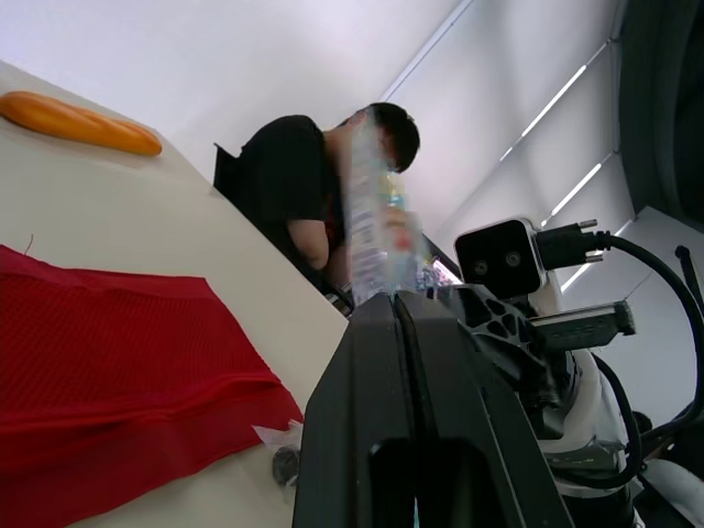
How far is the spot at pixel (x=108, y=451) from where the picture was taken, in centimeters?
approximately 20.7cm

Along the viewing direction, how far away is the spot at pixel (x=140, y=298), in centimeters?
approximately 32.8cm

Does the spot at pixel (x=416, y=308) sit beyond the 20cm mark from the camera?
no

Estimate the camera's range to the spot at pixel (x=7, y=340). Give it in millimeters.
approximately 215mm

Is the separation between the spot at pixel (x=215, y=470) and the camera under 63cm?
yes

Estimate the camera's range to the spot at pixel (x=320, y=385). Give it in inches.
approximately 2.7in

